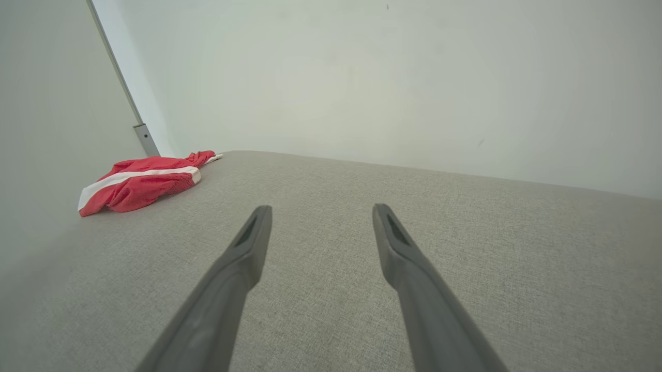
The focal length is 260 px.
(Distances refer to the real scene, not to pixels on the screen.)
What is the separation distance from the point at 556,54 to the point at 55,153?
1.300 meters

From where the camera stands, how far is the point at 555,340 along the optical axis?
0.151 metres

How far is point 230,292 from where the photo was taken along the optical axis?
0.230 ft

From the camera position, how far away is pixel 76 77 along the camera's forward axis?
779 mm

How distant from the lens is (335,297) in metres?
0.203

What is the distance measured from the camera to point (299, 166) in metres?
0.459

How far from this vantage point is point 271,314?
0.654 feet

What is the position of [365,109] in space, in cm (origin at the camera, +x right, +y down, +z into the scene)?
(7.6, -21.8, 57.8)

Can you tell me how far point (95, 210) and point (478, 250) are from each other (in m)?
0.537

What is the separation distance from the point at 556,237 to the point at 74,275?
0.519 meters

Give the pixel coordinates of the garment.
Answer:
(139, 183)

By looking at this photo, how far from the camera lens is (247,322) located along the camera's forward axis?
198 mm

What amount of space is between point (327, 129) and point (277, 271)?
49.3 centimetres

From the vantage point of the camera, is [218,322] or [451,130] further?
[451,130]

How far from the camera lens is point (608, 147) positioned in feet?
1.293

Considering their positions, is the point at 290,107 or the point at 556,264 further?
the point at 290,107

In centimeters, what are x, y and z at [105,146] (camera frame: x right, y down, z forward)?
(-81.6, -20.9, 87.9)

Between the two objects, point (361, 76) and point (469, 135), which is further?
point (361, 76)
